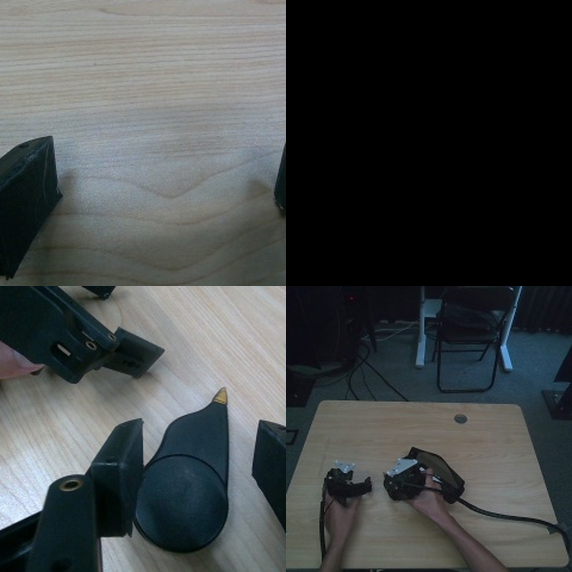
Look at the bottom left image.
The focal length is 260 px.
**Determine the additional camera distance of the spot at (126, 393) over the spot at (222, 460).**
around 3.9 centimeters

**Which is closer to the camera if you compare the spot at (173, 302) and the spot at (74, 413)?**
the spot at (74, 413)

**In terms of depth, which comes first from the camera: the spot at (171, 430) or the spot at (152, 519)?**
the spot at (152, 519)

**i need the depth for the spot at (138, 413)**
around 16.7 centimeters

